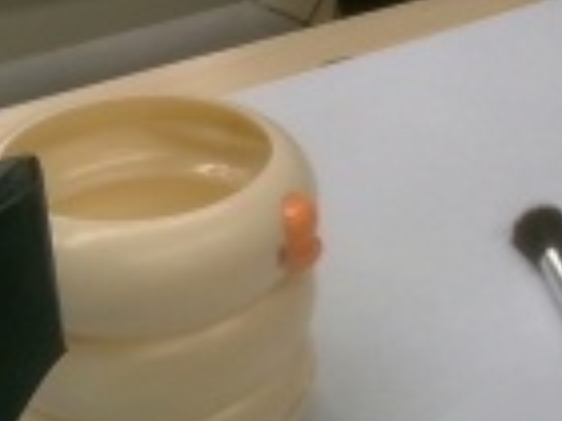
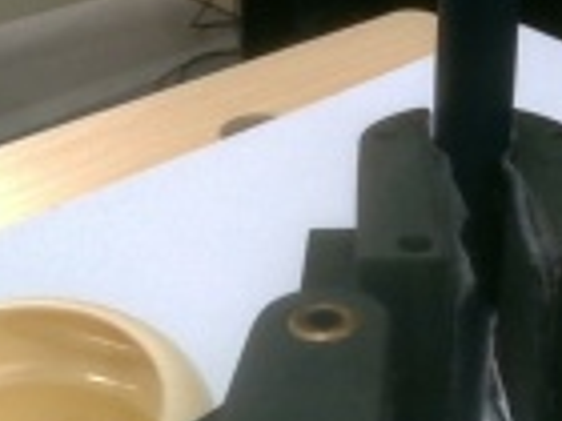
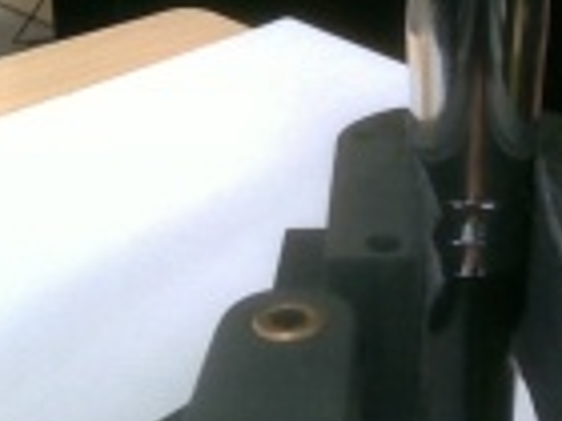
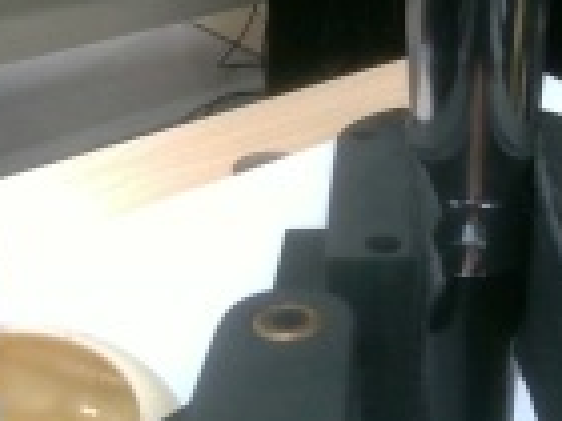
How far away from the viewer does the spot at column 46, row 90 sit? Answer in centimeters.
193.5 cm
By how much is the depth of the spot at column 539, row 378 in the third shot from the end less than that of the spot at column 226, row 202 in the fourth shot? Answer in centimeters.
41.1 cm
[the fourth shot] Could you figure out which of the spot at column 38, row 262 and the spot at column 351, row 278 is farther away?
the spot at column 38, row 262
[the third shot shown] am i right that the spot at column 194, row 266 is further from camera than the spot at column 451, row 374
yep
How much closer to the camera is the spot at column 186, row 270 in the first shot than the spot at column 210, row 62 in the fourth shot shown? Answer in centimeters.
192.8 cm
